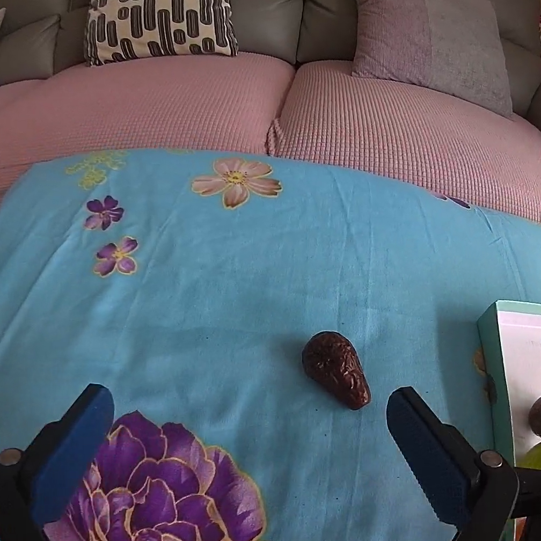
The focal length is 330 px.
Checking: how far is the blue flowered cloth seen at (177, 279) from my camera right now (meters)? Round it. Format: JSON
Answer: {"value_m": 0.25}
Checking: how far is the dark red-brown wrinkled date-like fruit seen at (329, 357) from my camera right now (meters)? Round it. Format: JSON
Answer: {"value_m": 0.19}
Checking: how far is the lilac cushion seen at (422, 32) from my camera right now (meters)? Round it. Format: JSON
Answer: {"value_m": 0.46}
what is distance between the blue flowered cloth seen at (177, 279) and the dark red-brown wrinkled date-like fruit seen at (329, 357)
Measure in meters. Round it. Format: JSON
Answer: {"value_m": 0.13}
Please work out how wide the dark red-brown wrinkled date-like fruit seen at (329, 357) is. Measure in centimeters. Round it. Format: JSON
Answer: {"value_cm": 3}
